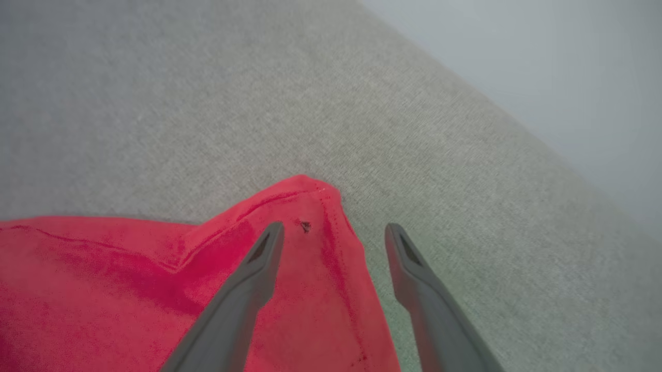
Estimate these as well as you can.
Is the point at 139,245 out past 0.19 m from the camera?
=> No.
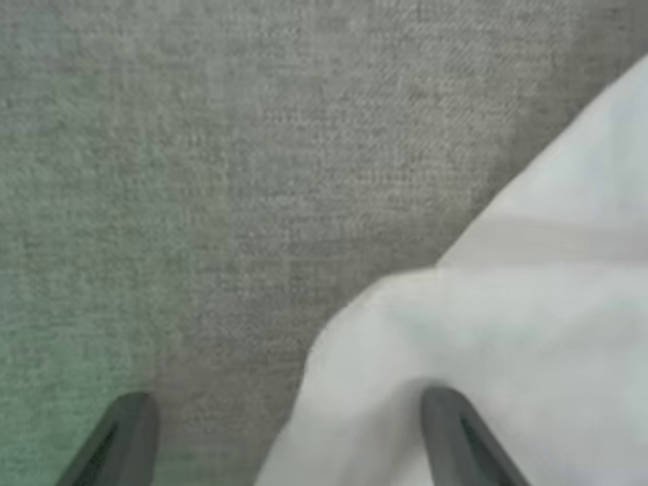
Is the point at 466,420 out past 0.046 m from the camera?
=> Yes.
